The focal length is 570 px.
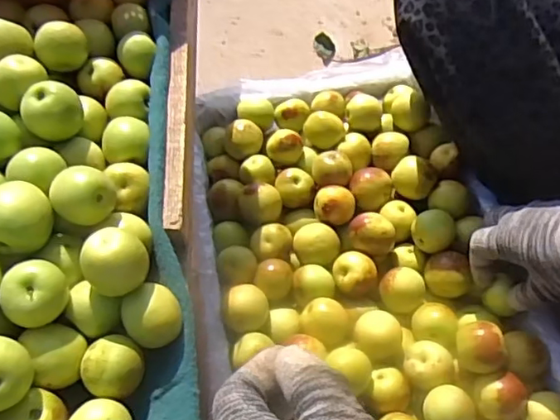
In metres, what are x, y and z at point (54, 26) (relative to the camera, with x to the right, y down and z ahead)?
(-0.156, -0.127, 0.392)

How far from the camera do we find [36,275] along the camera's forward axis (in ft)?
0.989

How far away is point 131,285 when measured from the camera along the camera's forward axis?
31.3cm

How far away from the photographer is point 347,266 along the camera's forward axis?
0.487 metres

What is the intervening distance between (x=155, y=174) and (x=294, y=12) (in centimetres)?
76.3

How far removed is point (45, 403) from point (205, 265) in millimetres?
219

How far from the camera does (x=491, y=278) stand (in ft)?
1.536

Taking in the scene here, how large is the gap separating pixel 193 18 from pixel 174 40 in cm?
3.5

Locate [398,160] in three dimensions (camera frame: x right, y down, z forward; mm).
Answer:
(114, -48, 550)

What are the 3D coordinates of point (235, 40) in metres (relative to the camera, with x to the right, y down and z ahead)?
(-0.078, -0.297, 0.995)

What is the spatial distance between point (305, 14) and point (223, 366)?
76.0 centimetres

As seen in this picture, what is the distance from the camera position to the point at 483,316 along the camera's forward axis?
48.3 centimetres

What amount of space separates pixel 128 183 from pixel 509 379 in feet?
1.049

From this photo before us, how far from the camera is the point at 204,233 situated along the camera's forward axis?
51.8 cm

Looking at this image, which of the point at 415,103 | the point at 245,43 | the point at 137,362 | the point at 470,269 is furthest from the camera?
the point at 245,43

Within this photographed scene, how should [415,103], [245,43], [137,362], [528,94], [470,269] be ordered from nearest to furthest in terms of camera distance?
[137,362] → [528,94] → [470,269] → [415,103] → [245,43]

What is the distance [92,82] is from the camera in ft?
1.342

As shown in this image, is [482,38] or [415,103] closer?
[482,38]

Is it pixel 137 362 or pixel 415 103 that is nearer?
pixel 137 362

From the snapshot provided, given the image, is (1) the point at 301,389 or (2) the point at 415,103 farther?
(2) the point at 415,103

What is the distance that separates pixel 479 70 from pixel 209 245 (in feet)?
0.880

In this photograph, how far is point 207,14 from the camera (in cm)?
102.4

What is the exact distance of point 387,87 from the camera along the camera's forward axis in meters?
0.615
